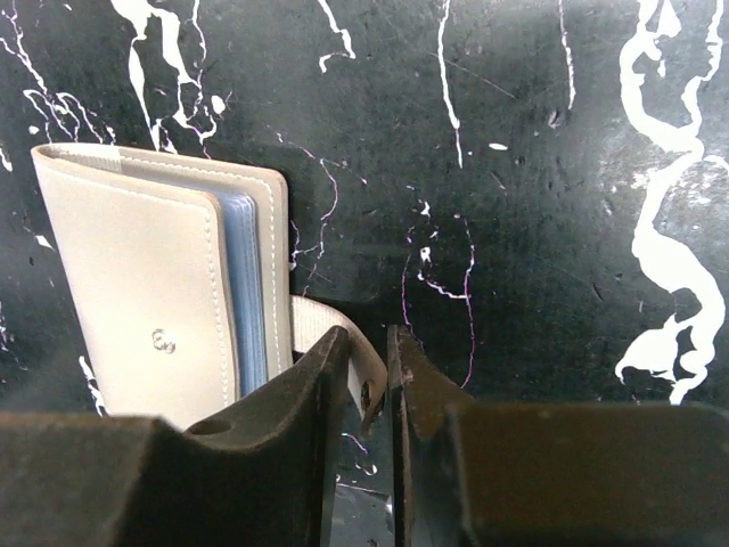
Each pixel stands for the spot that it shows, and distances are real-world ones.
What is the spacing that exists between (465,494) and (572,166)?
103 millimetres

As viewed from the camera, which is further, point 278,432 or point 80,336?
point 80,336

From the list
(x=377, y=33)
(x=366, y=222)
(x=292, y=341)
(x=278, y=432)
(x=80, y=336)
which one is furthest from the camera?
(x=80, y=336)

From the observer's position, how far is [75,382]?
22.3 cm

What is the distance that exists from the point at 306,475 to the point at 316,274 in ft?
0.256

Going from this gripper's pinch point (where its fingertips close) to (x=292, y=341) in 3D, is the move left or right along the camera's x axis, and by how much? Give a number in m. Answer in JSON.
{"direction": "left", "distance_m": 0.024}

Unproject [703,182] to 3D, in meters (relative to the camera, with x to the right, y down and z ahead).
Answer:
(0.080, -0.021, 0.112)

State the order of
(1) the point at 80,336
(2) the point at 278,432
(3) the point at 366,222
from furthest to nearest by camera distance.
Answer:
(1) the point at 80,336, (3) the point at 366,222, (2) the point at 278,432

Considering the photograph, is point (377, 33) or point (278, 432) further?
point (377, 33)

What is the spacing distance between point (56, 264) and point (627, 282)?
0.199m

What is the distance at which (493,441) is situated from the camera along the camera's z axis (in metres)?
0.034

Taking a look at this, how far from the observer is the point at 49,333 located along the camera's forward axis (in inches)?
8.39

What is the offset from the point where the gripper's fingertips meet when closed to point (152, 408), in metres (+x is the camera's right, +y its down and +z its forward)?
(-0.076, 0.029, 0.031)

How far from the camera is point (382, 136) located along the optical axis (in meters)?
0.132

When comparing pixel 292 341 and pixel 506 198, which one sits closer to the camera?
pixel 506 198

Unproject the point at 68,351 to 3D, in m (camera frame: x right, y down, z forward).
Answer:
(-0.125, 0.033, 0.215)

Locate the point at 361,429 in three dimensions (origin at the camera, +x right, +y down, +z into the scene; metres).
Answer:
(-0.001, 0.057, 0.180)

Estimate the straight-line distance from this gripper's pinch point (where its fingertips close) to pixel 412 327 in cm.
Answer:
1.6

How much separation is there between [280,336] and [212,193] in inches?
2.02

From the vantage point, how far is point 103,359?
7.06 inches

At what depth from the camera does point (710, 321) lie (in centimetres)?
12.4

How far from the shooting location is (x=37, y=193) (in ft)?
0.592

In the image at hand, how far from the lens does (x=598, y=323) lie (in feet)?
0.441

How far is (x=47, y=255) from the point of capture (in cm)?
19.3

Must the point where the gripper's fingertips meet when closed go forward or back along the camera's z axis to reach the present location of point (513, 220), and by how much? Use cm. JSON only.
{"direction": "back", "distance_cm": 1.9}

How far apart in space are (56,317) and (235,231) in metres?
0.118

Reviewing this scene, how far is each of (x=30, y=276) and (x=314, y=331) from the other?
123 millimetres
